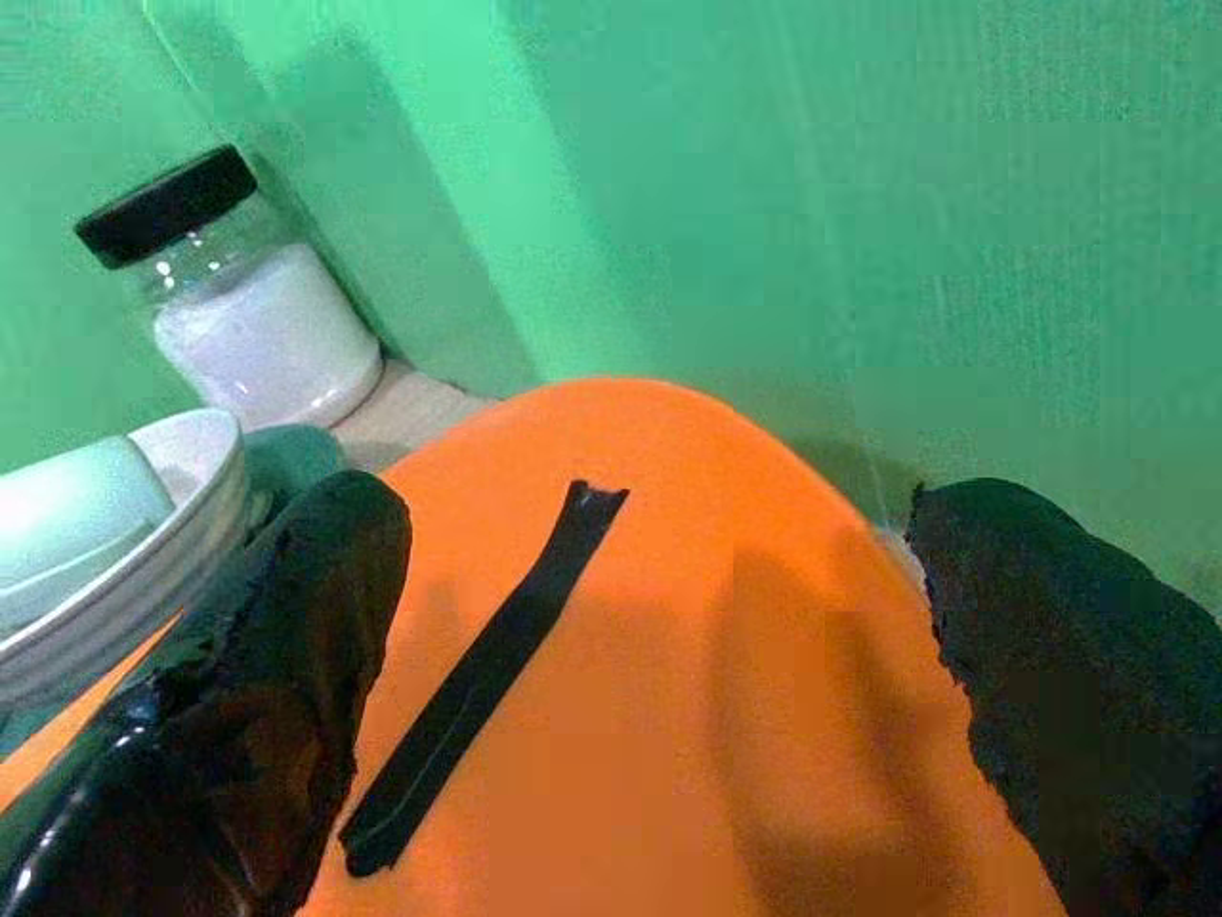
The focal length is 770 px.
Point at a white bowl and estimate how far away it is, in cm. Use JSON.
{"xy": [58, 654], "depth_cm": 26.3}
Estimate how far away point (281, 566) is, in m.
0.076
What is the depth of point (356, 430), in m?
0.455
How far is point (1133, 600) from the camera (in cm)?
6.9
